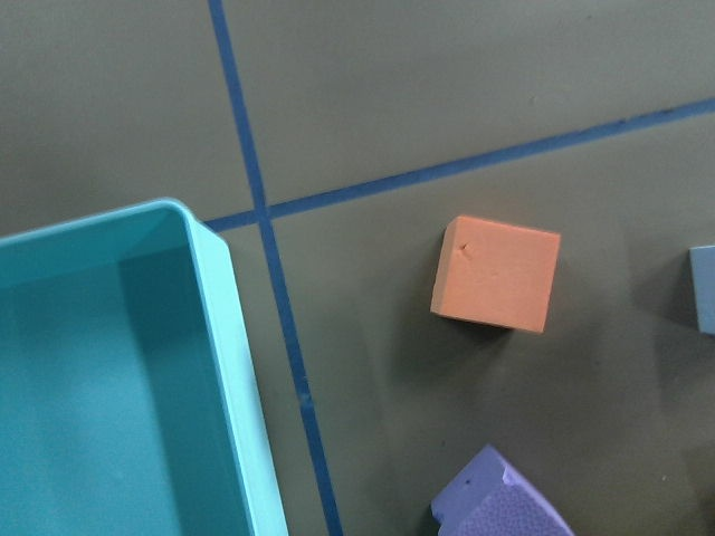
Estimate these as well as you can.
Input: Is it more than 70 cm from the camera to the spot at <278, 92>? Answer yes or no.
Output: No
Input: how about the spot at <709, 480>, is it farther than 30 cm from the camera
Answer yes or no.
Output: Yes
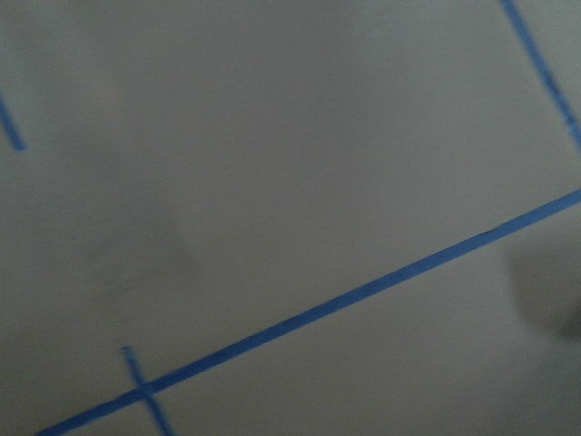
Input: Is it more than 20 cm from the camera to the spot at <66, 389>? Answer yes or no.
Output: Yes
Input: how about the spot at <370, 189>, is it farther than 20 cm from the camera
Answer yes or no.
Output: Yes
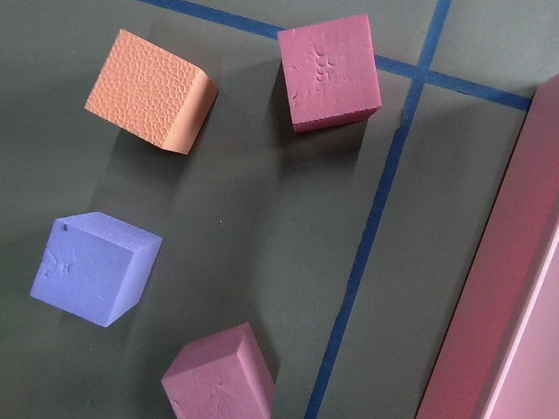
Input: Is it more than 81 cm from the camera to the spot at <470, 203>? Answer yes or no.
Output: No
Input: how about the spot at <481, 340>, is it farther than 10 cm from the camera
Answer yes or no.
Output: Yes
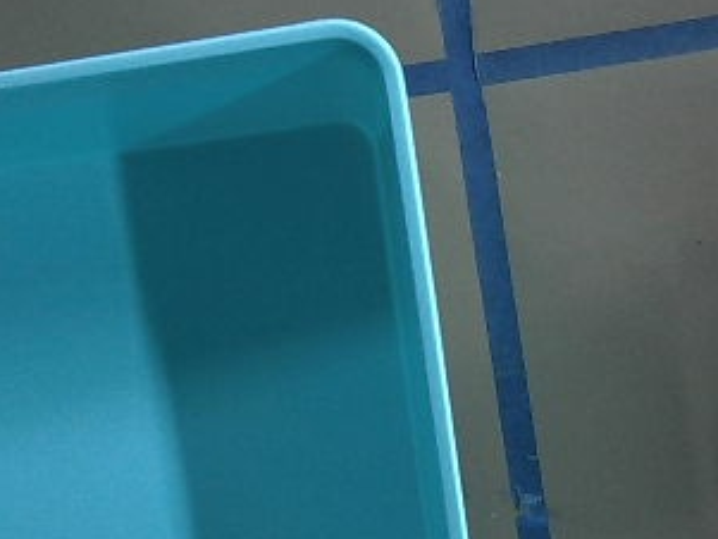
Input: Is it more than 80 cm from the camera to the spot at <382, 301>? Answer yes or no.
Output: No
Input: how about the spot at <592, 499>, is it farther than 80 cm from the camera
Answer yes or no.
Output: No
